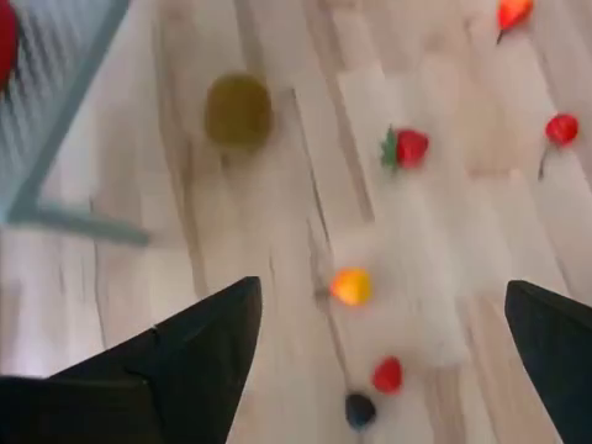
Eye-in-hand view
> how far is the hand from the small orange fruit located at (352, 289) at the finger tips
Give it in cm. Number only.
20.4
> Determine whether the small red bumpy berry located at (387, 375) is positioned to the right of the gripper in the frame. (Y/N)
Y
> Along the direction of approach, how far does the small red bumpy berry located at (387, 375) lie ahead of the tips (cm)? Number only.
14.7
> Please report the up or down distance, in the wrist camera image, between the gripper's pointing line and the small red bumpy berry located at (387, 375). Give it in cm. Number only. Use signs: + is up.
-15.3
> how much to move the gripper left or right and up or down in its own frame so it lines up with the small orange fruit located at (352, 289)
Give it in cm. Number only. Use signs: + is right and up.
-0.8, -9.7
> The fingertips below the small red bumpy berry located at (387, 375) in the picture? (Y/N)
N
